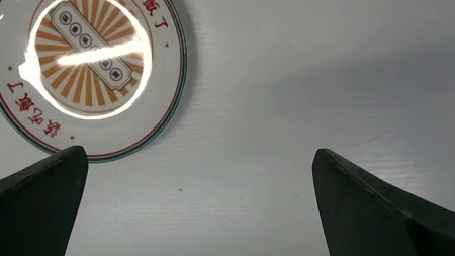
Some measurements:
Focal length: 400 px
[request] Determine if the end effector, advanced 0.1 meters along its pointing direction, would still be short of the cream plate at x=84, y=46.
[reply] yep
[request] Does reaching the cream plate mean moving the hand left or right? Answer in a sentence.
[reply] The cream plate lies to the gripper's left.
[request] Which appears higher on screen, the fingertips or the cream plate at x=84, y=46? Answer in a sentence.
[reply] The cream plate at x=84, y=46 is higher in the frame.
